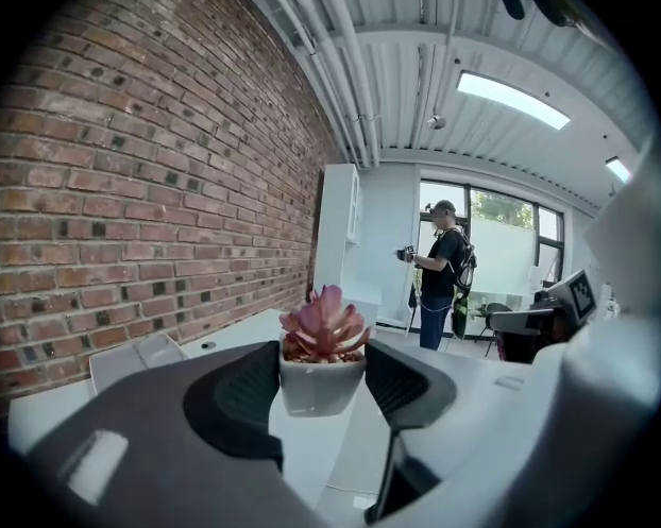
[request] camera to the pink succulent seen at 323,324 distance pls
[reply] Looks like 8.6 centimeters.
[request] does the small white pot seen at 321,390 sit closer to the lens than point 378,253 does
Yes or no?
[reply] yes
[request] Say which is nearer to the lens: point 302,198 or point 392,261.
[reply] Going with point 302,198.
